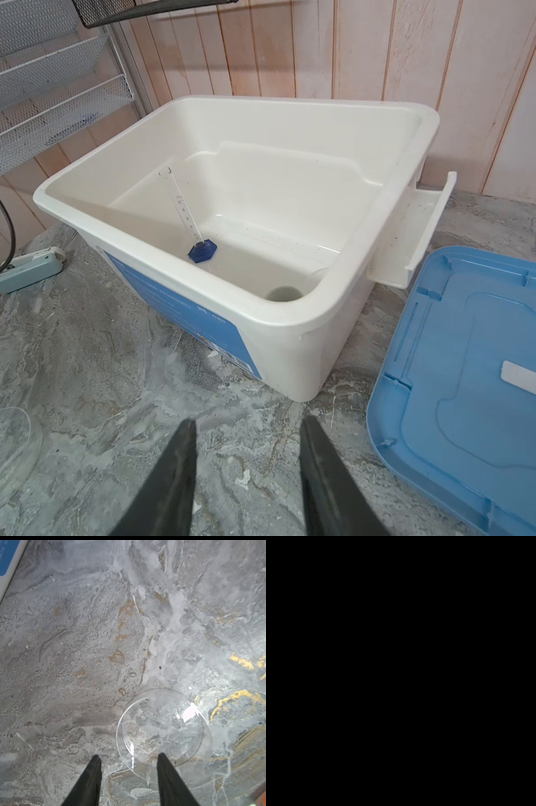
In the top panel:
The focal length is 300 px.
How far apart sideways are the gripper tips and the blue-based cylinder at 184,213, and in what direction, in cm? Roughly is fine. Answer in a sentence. Relative to the jaws, the side-to-side position of the blue-based cylinder at 184,213 is 9 centimetres to the left.
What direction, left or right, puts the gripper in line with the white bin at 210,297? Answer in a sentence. Measured against the claw, the white bin at 210,297 lies left.
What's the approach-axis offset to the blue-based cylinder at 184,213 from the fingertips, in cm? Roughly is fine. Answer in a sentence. The along-axis distance from the fingertips to the blue-based cylinder at 184,213 works out to 38 centimetres.
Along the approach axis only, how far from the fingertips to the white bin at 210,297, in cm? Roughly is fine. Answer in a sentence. Ignoring sideways offset, the white bin at 210,297 is ahead of the fingertips along the gripper's pointing direction by 8 centimetres.
